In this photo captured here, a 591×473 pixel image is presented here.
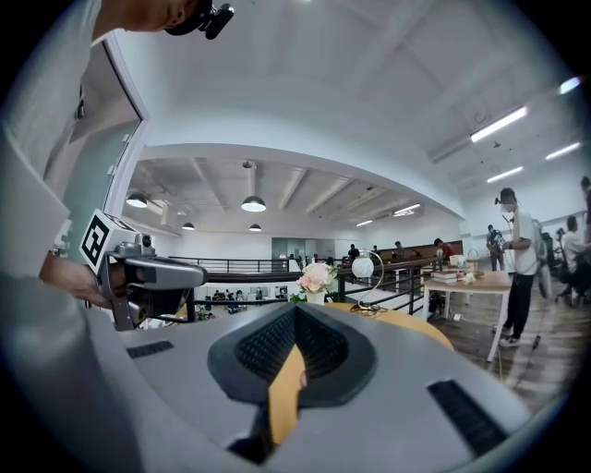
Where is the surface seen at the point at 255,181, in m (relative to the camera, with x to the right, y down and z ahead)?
(-1.324, -1.786, 4.307)

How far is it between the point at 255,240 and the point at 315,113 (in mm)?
5380

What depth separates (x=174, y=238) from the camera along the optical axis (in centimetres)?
532.6

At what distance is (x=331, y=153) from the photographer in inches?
54.64

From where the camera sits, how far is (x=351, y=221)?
7.00m

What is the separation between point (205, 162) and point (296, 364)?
416.8cm

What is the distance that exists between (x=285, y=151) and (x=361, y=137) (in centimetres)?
126.4

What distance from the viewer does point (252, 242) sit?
6.06 meters

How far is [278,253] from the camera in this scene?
6.15m

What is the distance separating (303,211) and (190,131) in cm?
580.2

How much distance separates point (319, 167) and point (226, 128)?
1.08m

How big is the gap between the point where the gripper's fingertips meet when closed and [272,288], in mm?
6020

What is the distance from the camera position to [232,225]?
594.2cm

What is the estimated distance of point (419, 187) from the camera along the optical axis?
6.204ft

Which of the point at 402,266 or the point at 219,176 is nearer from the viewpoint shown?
the point at 402,266

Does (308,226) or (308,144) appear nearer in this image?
(308,144)

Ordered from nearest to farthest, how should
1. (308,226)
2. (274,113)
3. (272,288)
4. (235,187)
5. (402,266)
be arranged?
(274,113) → (402,266) → (235,187) → (272,288) → (308,226)

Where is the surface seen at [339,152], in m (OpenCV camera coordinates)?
(0.503, -0.955, 1.424)

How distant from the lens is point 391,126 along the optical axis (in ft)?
6.64

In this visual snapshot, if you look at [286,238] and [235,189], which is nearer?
[235,189]

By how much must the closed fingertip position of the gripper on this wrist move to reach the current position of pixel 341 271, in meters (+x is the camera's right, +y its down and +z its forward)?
(0.440, 0.283, 1.160)

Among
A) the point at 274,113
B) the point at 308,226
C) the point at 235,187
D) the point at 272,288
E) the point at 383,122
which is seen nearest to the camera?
the point at 274,113

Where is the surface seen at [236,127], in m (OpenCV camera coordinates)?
(-0.592, -1.097, 1.130)

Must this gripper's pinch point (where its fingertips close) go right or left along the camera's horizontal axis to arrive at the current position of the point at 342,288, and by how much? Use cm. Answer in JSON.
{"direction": "right", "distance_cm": 44.5}

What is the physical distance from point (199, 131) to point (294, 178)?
3619 mm

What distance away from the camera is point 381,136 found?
1836mm

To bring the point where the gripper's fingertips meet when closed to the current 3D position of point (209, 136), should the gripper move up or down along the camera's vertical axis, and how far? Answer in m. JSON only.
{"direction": "up", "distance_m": 1.009}
